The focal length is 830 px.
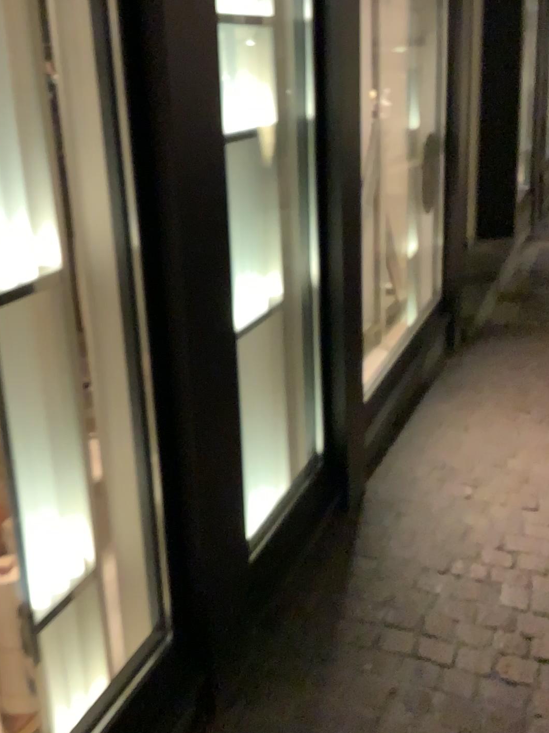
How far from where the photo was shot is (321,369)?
2.70m

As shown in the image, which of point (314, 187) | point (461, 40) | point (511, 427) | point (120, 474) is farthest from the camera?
point (461, 40)

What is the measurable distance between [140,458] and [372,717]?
79cm

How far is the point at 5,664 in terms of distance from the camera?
2224mm

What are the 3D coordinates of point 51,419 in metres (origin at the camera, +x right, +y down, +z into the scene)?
(-0.46, 0.11, 1.72)

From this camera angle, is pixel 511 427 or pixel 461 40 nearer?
pixel 511 427

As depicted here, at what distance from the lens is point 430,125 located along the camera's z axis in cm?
434

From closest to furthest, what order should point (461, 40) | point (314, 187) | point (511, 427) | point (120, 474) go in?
point (120, 474), point (314, 187), point (511, 427), point (461, 40)

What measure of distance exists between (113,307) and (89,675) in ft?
3.28

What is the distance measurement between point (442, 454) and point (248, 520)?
1127 millimetres

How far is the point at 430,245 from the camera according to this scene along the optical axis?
4.57 metres

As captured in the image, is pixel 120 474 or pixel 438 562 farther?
pixel 438 562

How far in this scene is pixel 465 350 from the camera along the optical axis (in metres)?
4.69

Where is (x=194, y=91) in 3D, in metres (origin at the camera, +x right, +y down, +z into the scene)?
(-0.15, -0.53, 1.56)

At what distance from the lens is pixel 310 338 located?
2657 millimetres

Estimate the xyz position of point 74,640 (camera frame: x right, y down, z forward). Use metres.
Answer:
(-0.51, 0.70, 2.16)

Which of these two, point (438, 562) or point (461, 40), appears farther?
point (461, 40)

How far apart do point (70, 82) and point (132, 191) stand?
247mm

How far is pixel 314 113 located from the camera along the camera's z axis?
2.41 m

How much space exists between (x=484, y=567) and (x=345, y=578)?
1.39 ft

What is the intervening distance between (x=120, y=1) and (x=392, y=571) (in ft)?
5.85

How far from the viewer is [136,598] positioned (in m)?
1.90

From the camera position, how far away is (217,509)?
72.6 inches
